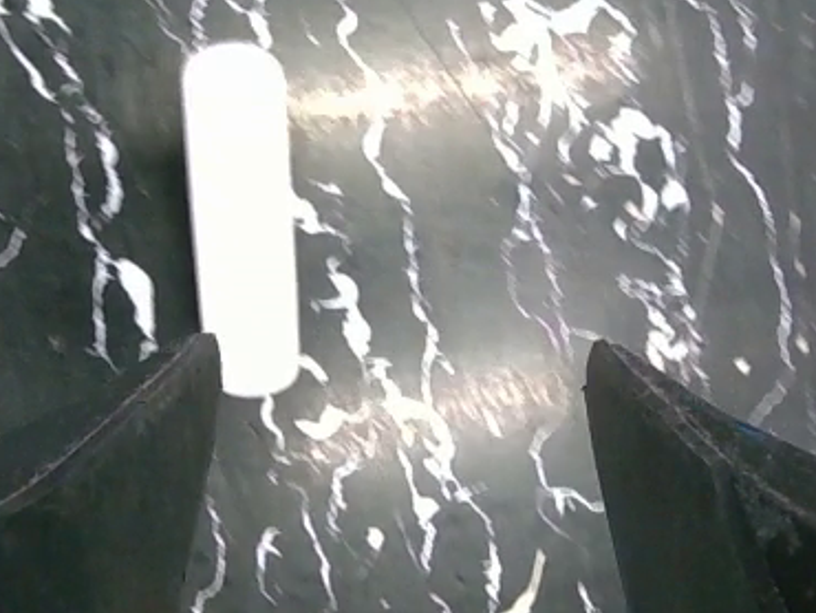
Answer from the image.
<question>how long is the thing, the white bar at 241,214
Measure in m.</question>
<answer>My estimate is 0.106 m.</answer>
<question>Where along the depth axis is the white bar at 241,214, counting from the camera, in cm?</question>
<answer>24.8 cm, roughly.</answer>
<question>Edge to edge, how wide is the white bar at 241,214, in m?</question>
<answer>The white bar at 241,214: about 0.030 m.</answer>
